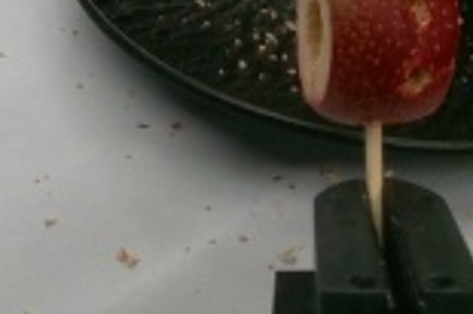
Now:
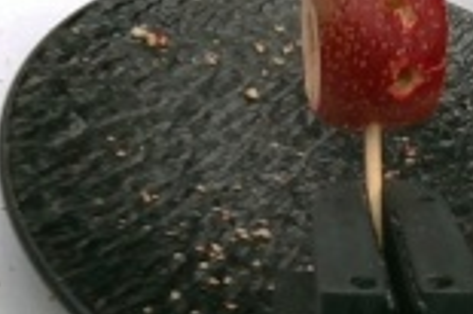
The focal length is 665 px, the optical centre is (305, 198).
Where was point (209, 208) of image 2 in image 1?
[257, 10]
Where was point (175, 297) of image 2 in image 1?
[243, 65]
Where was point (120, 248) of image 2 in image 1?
[186, 35]
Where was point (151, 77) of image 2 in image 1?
out of view
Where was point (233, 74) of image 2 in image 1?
out of view
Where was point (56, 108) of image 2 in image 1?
out of view
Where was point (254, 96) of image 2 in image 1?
out of view
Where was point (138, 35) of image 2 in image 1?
out of view
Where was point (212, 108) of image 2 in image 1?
out of view
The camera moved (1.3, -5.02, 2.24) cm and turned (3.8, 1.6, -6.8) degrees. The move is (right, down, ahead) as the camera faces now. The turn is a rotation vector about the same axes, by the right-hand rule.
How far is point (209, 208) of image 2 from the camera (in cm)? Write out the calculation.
Match in image 1: (257, 10)
Lens distortion: small
With the camera's turn undone = (257, 10) rotated by (-3.8, -1.6, 6.8) degrees = (259, 51)
Shift in y = 51 - 208 = -157 px
Pixels from centre = 51 - 198 = -147 px
Depth = (focal length · move down - pixels from centre · move ahead) / shift = (665 · (-5.02) - (-147) · 2.24) / (-157) = (-3338.3 - (-329.28)) / (-157) = -3009.02 / (-157) = 19.2 cm
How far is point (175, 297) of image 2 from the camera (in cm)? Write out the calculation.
Match in image 1: (243, 65)
Lens distortion: small
With the camera's turn undone = (243, 65) rotated by (-3.8, -1.6, 6.8) degrees = (239, 103)
Shift in y = 103 - 297 = -194 px
Pixels from centre = 103 - 198 = -95 px
Depth = (focal length · move down - pixels from centre · move ahead) / shift = (665 · (-5.02) - (-95) · 2.24) / (-194) = (-3338.3 - (-212.8)) / (-194) = -3125.5 / (-194) = 16.1 cm
